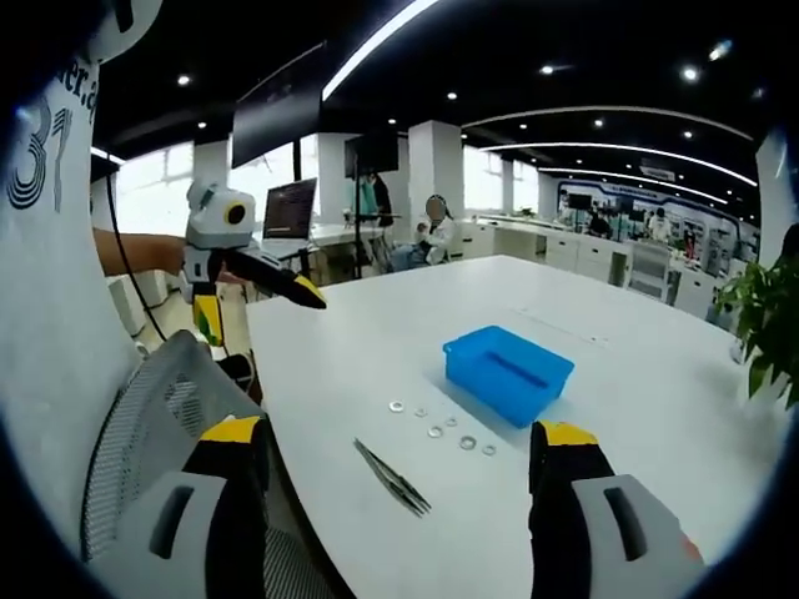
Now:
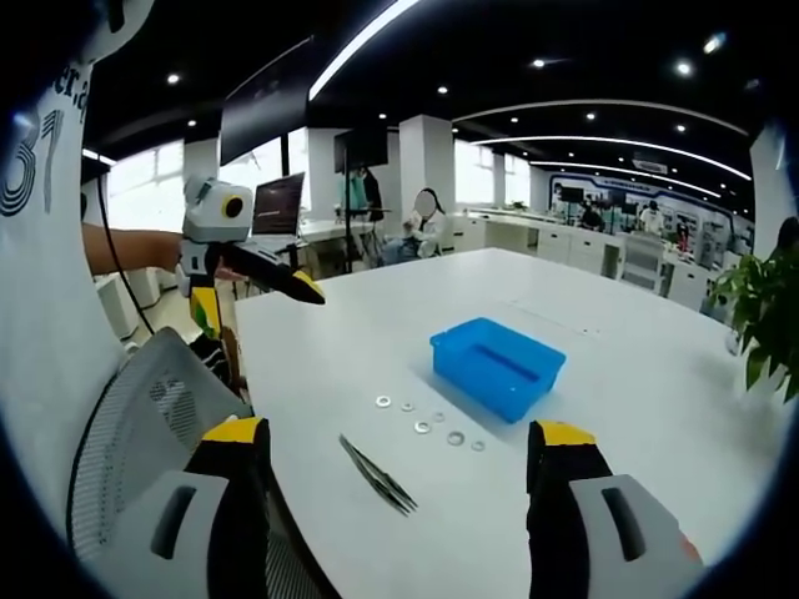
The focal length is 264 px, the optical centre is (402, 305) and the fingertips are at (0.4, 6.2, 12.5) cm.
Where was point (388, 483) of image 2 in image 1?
[402, 486]
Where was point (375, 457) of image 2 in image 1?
[389, 460]
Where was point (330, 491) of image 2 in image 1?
[344, 493]
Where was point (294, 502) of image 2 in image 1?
[308, 504]
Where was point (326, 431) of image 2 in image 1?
[339, 434]
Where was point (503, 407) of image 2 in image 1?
[514, 413]
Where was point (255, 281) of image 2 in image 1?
[259, 286]
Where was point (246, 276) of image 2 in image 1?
[250, 281]
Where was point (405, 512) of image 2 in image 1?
[419, 513]
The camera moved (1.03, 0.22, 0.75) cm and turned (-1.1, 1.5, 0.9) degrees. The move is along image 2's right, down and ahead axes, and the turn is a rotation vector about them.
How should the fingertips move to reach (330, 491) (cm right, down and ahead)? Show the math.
Match in image 1: (344, 493)
Lens distortion: too large to triangulate
Estimated depth ~ 20.3 cm
Right of the camera ~ -7.0 cm
Down from the camera ~ 18.0 cm
Offset = (right, down, depth) - fingertips = (-7.0, 18.0, 20.3) - (0.4, 6.2, 12.5) = (-7.4, 11.8, 7.8) cm
Between the fingers? no
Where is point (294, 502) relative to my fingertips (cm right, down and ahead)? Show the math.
Match in image 1: (308, 504)
Lens distortion: too large to triangulate
Estimated depth ~ 18.4 cm
Right of the camera ~ -10.3 cm
Down from the camera ~ 18.7 cm
Offset = (right, down, depth) - fingertips = (-10.3, 18.7, 18.4) - (0.4, 6.2, 12.5) = (-10.7, 12.5, 5.9) cm
Between the fingers? no
